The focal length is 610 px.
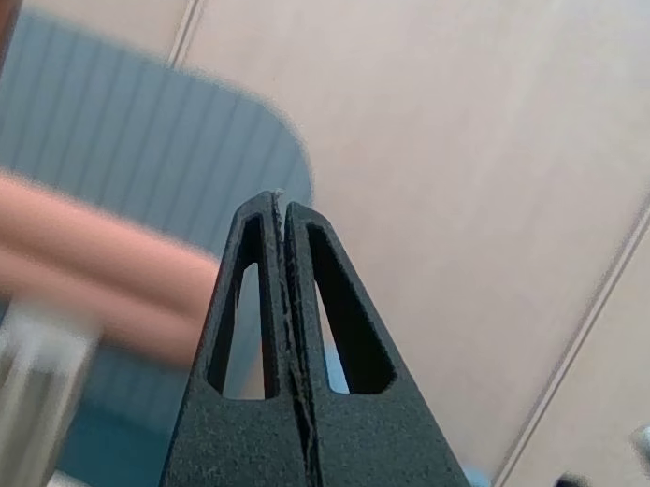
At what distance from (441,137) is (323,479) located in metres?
1.07

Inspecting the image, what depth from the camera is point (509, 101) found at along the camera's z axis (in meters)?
1.10

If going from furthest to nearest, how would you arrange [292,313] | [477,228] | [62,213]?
[477,228] → [62,213] → [292,313]

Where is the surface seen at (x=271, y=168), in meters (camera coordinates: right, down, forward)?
(-0.093, -0.127, 1.036)

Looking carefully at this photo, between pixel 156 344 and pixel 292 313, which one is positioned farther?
pixel 156 344

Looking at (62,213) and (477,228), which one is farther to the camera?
(477,228)

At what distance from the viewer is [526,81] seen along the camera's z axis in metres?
1.10

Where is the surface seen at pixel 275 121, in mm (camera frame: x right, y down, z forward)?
(-86, -203, 1020)

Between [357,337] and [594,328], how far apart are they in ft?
3.87

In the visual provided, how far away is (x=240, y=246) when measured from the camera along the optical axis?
121 millimetres

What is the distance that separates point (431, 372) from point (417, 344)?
0.200ft

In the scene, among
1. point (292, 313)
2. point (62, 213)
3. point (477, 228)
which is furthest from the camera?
point (477, 228)

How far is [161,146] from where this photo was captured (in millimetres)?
1001

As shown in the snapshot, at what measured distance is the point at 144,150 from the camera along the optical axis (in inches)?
39.33

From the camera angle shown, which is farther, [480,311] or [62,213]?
[480,311]

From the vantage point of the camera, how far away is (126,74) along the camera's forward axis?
96.9cm

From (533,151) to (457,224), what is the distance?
176 millimetres

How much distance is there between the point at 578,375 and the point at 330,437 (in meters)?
1.22

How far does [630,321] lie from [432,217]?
0.40 metres

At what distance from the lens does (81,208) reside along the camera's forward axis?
3.148ft

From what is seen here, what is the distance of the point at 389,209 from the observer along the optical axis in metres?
1.11

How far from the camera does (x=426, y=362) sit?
1173 millimetres

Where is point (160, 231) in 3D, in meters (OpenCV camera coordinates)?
(-0.287, -0.021, 1.031)
